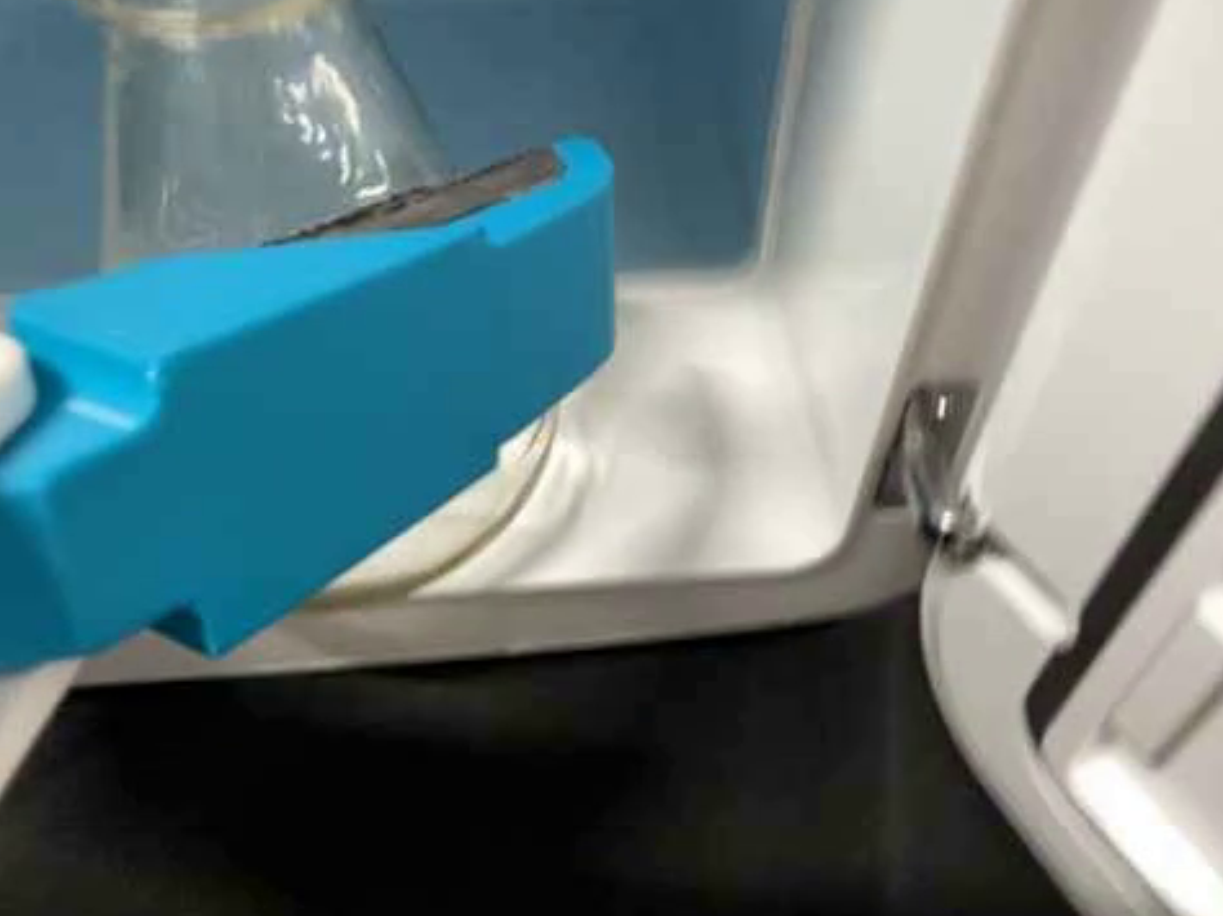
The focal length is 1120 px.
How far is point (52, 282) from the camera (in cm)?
26.0
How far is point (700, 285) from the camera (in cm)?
26.7
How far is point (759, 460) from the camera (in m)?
0.232
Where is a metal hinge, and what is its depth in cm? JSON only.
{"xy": [922, 481], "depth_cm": 18.7}
